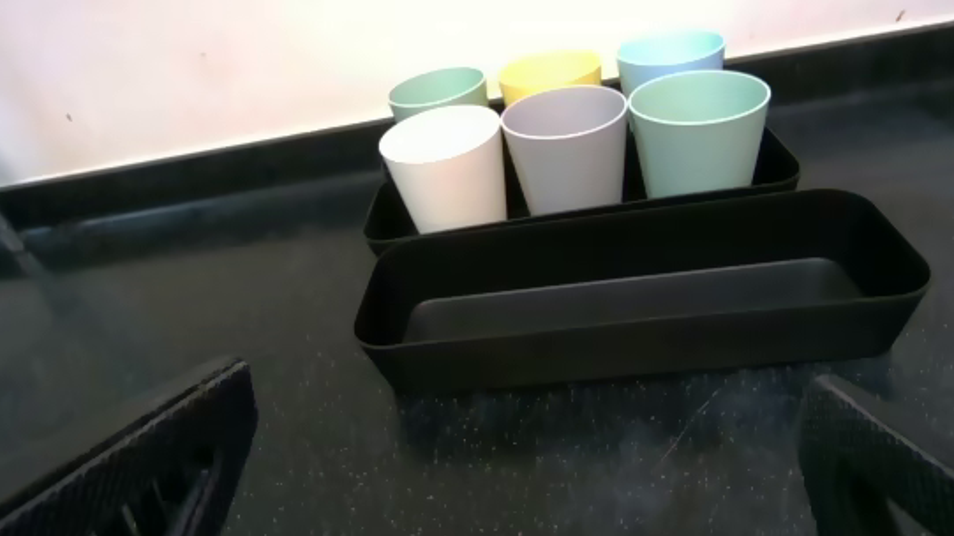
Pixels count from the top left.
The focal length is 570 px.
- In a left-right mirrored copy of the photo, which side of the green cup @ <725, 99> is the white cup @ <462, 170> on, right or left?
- Right.
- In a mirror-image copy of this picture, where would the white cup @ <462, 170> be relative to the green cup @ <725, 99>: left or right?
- Right.
